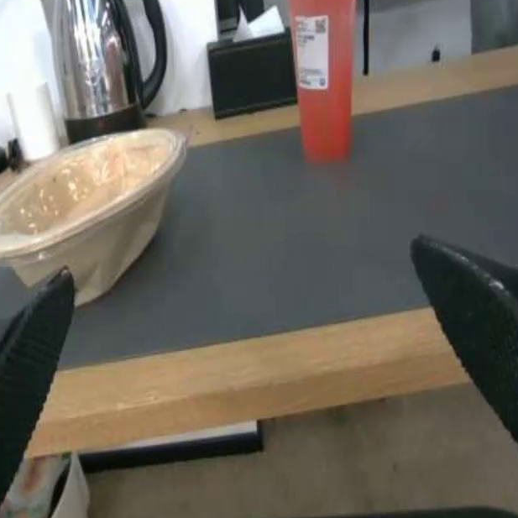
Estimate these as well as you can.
Quick check: width of the large white bowl near (76, 224)?

12.3cm

